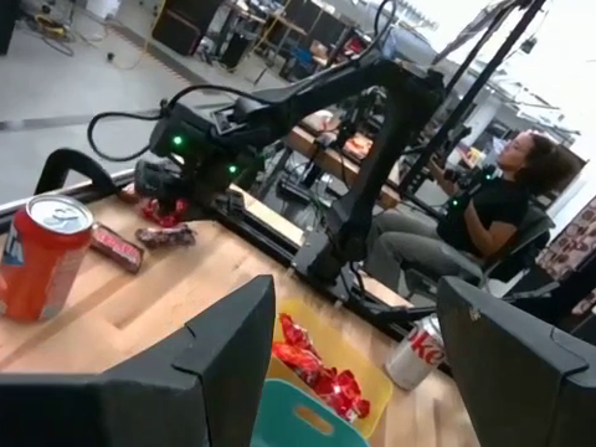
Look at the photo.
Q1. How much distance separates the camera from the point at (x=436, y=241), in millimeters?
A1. 2163 millimeters

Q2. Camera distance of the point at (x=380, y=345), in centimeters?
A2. 71.9 centimeters

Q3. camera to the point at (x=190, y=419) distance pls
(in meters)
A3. 0.055 meters

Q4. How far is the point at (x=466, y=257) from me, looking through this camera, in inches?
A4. 85.1 inches

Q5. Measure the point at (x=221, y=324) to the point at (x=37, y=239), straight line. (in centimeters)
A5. 36.4 centimeters

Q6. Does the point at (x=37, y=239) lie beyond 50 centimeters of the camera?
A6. No

